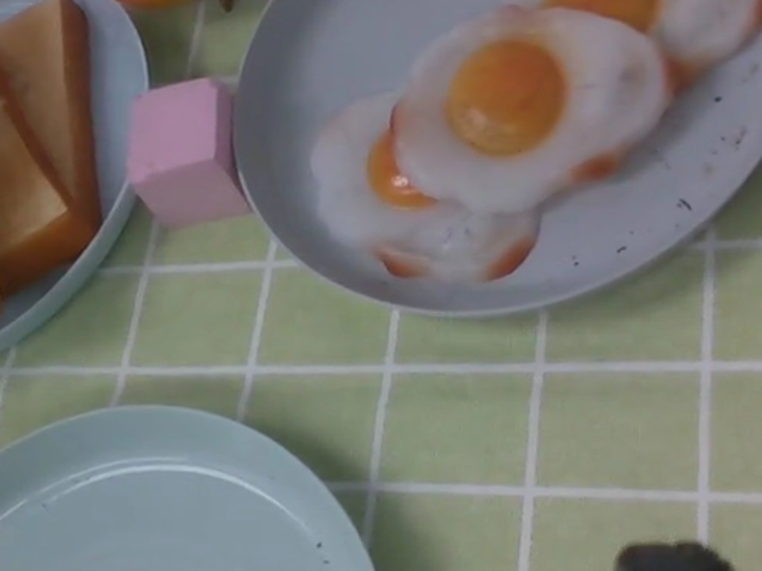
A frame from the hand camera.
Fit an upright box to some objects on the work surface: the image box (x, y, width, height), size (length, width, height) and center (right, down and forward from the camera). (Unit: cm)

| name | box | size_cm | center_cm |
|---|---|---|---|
| pink block | [128, 78, 122, 149] | [3.6, 3.4, 3.5] | [-6.3, -4.5, 47.9] |

